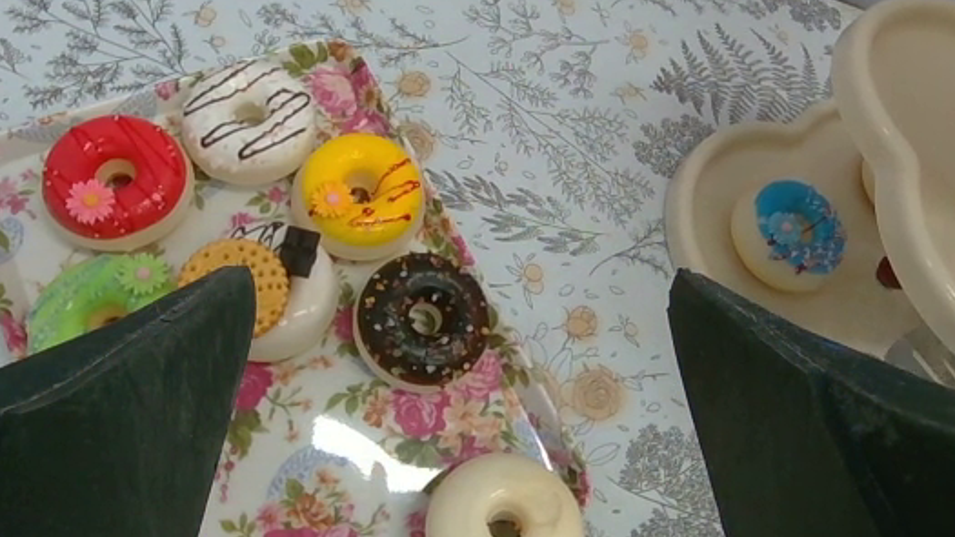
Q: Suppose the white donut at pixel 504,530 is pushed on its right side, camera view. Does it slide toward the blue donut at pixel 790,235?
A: No.
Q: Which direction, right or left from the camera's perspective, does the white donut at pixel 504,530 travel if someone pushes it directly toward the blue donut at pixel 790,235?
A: Right.
